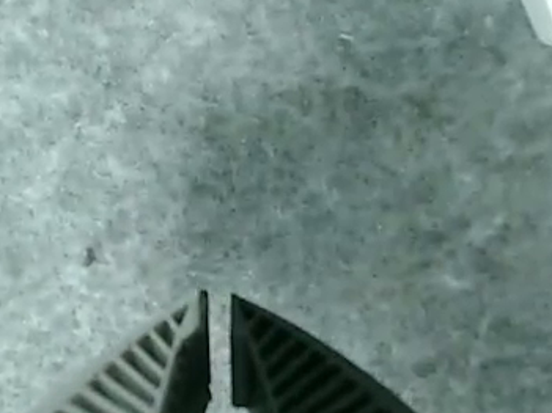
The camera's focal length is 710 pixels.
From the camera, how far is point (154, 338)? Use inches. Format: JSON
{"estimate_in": 4.2}
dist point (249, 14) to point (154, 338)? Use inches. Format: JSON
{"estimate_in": 2.3}
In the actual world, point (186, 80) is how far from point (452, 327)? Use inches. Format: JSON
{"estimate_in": 2.5}
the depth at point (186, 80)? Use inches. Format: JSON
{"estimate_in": 5.0}
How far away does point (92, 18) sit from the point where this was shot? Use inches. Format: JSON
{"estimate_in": 5.0}
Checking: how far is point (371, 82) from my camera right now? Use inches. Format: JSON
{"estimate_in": 4.9}
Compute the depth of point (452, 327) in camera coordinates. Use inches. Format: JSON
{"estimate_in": 5.0}
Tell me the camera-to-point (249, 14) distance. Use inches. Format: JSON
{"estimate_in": 4.9}
